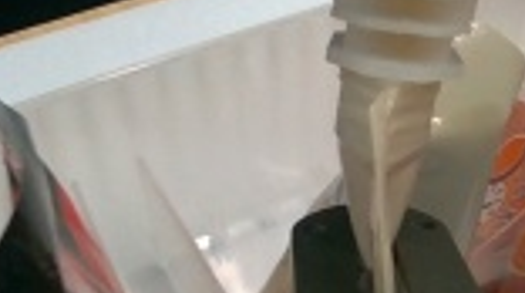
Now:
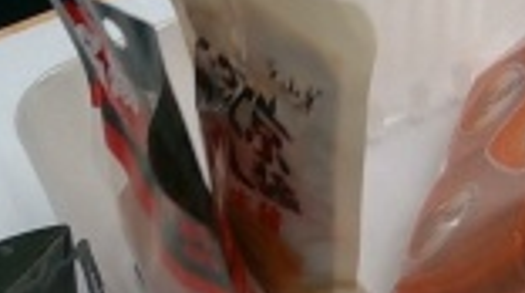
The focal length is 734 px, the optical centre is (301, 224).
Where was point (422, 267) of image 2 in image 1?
out of view
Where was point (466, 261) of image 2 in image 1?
out of view
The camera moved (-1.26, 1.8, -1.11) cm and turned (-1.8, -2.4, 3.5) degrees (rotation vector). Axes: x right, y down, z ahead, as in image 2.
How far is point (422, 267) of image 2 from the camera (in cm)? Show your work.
In image 1: out of view, so can't triangulate
Estimated depth ~ 25.1 cm
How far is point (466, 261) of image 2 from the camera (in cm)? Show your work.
In image 1: out of view, so can't triangulate
Estimated depth ~ 23.5 cm
